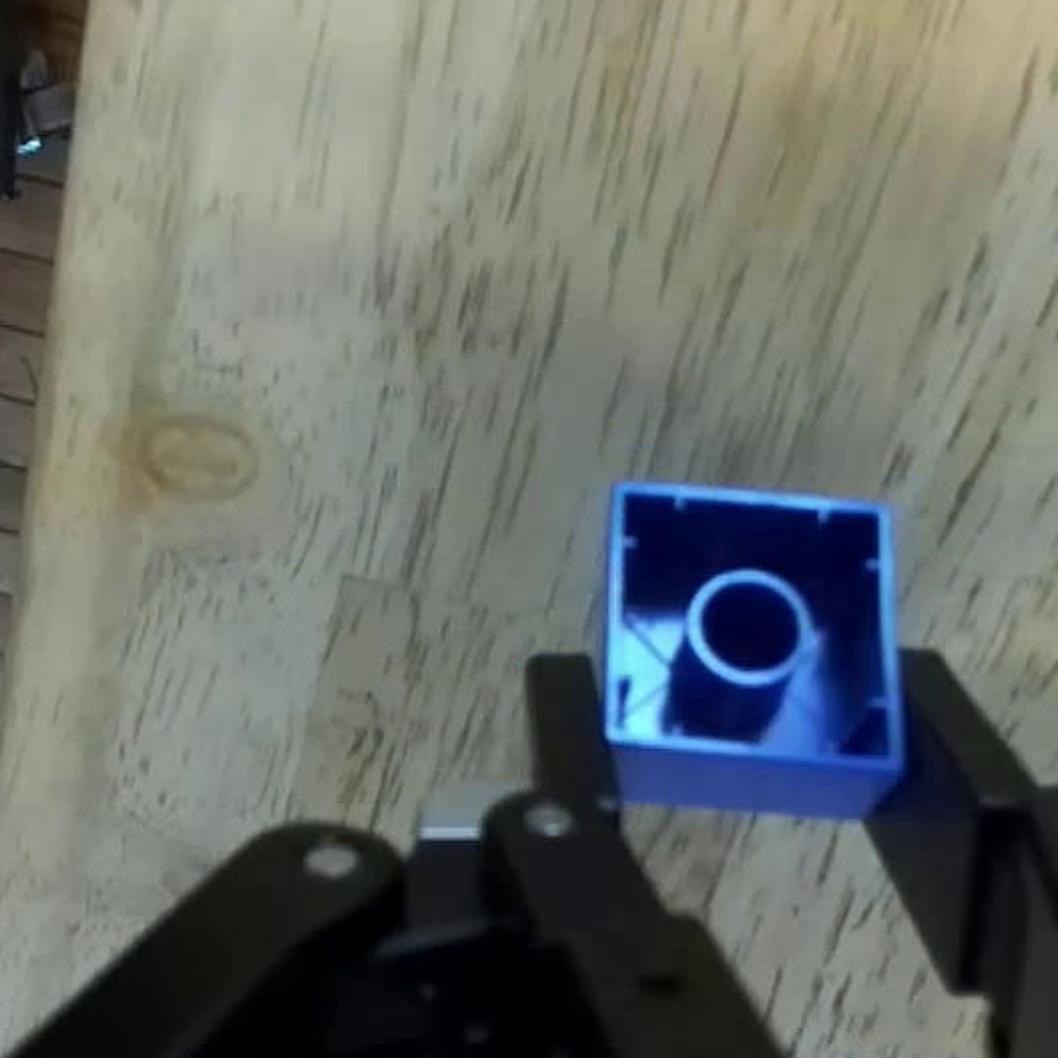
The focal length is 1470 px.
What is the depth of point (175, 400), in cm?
19.0
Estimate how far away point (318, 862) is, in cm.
11.8
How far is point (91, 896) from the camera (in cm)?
22.6
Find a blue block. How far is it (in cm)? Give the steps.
Location: (753, 679)
Opposite edges: (748, 810), (763, 493)
Span in pixels = √((763 − 748)² + (810 − 493)²) = 317 px
True span ≈ 3.4 cm
Distance = focal length × true span ÷ span in pixels = 1470 × 3.4 ÷ 317 = 15.8 cm
